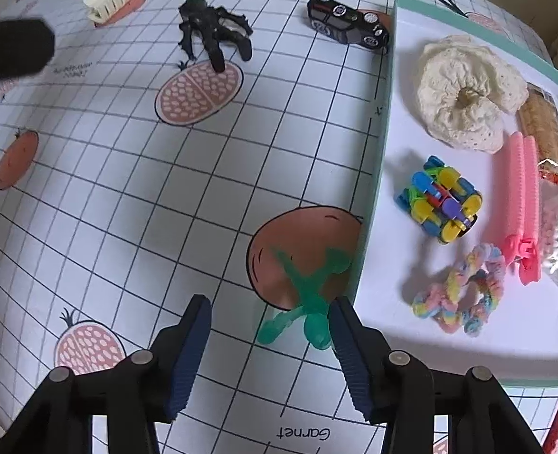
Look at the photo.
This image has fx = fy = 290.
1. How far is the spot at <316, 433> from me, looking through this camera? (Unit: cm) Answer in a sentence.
The spot at <316, 433> appears at a camera distance of 13.9cm.
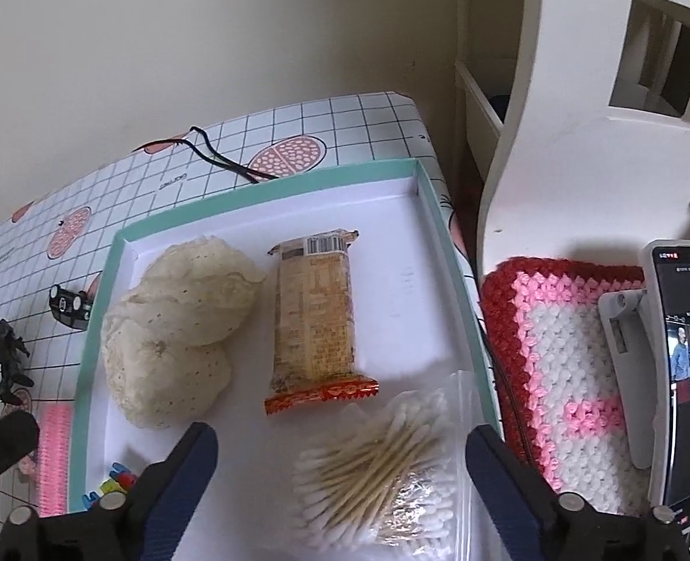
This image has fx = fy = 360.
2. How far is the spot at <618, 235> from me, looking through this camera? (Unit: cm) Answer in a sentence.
The spot at <618, 235> appears at a camera distance of 19.5cm.
